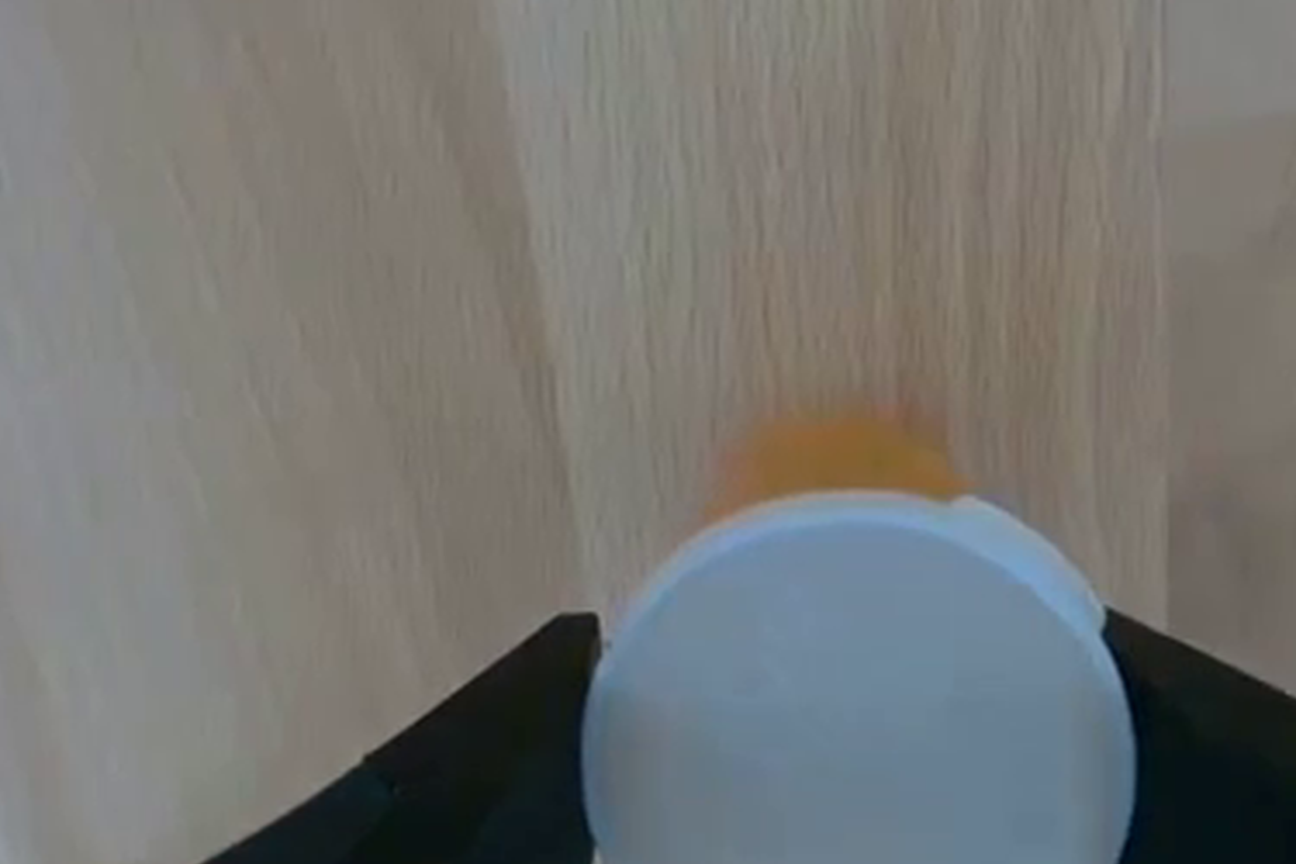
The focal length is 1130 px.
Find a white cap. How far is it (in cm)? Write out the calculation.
Pixel: (858, 724)
Edges: (585, 756), (1131, 756)
Size in the image = 1131 − 585 = 546 px
Actual size ≈ 4.4 cm
Depth = focal length × actual size ÷ size in the image = 1130 × 4.4 ÷ 546 = 9.1 cm
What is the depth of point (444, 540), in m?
0.174
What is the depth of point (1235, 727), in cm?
8.0
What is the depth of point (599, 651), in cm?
9.8
